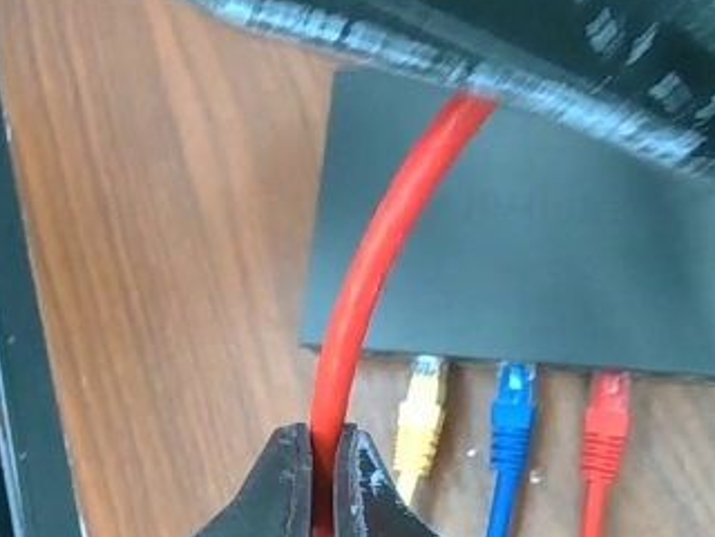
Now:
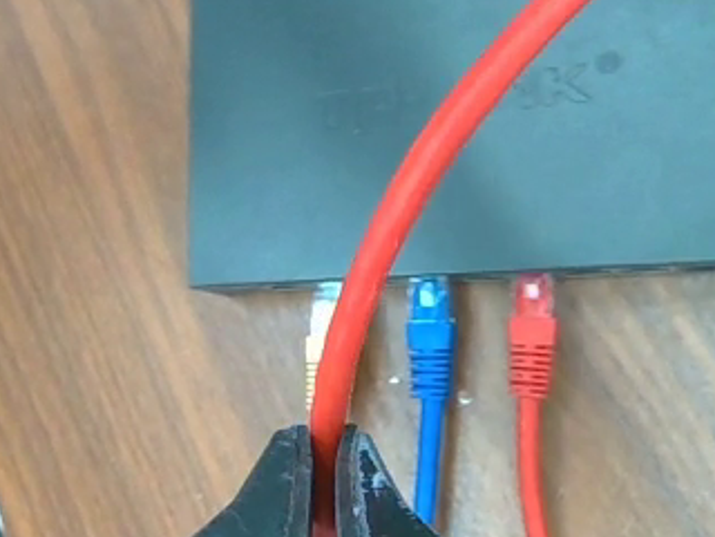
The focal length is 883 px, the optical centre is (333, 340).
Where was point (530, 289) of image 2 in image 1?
[609, 385]
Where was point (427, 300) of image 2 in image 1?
[514, 384]
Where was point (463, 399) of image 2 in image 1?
[534, 478]
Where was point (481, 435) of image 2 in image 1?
[547, 512]
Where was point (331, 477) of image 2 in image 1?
on the gripper
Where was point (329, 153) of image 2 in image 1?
[441, 242]
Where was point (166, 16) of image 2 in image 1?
[301, 104]
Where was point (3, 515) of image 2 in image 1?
[88, 532]
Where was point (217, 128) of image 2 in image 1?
[342, 208]
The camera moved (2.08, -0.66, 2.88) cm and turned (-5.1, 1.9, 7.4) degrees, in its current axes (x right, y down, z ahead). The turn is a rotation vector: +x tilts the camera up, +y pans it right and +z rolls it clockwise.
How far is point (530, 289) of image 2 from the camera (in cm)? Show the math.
Match in image 1: (609, 385)
Lens distortion: small
Without the rotation = (609, 385) rotated by (5.1, -1.9, -7.4) degrees = (576, 273)
Shift in x = 576 - 530 = 46 px
Pixels from centre = 576 - 333 = 243 px
Depth = (focal length * move right - pixels from centre * move ahead) / shift = (883 * 2.08 - 243 * 2.88) / 46 = (1836.64 - 699.84) / 46 = 1136.8 / 46 = 24.7 cm
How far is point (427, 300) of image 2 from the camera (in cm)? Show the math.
Match in image 1: (514, 384)
Lens distortion: small
Without the rotation = (514, 384) rotated by (5.1, -1.9, -7.4) degrees = (483, 284)
Shift in x = 483 - 427 = 56 px
Pixels from centre = 483 - 333 = 150 px
Depth = (focal length * move right - pixels from centre * move ahead) / shift = (883 * 2.08 - 150 * 2.88) / 56 = (1836.64 - 432) / 56 = 1404.64 / 56 = 25.1 cm
